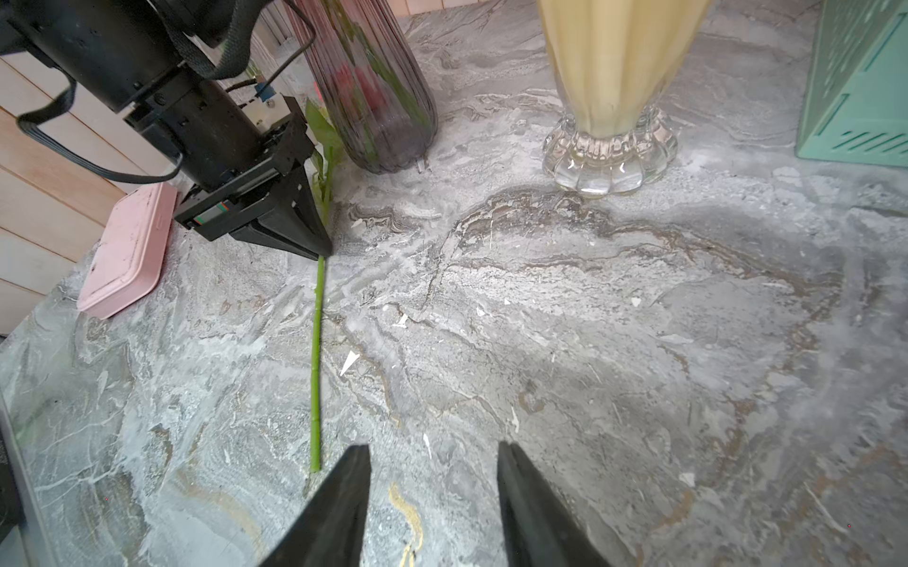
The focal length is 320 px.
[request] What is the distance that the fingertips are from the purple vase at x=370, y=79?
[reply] About 10.9 inches
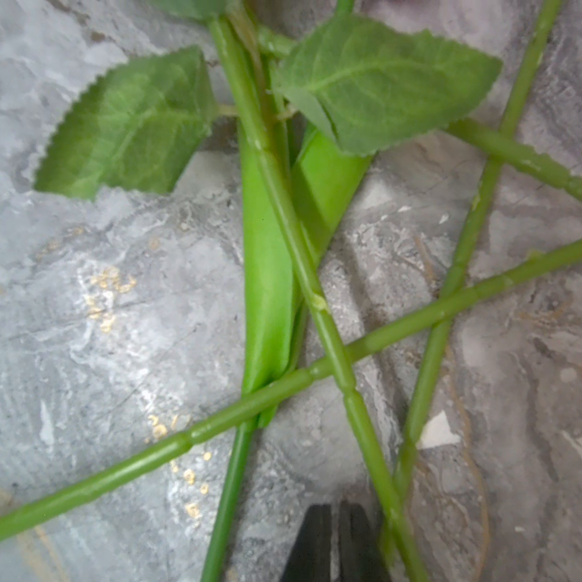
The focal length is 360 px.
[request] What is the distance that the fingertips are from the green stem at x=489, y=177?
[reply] About 3.9 inches
